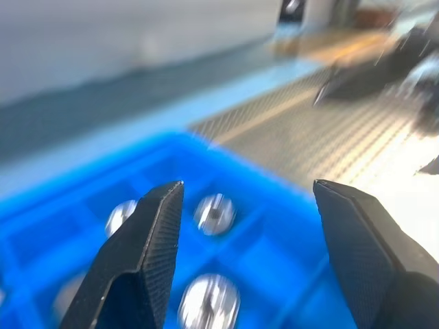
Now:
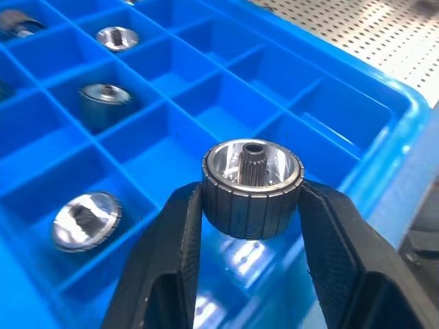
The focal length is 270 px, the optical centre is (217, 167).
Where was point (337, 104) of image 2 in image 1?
out of view
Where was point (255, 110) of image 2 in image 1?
out of view
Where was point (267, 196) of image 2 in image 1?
out of view
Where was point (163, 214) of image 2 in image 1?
on the gripper
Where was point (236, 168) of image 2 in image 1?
out of view
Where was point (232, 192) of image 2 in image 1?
out of view
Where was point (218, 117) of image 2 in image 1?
out of view
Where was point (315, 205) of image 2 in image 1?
on the gripper
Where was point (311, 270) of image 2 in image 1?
on the gripper
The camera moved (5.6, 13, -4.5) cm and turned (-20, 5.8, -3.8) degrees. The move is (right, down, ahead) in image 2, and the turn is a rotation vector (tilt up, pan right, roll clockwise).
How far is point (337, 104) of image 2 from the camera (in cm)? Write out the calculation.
Same point in image 1: out of view, so can't triangulate
Estimated depth ≈ 20.1 cm
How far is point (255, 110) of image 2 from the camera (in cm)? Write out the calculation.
Same point in image 1: out of view, so can't triangulate
Estimated depth ≈ 19.5 cm
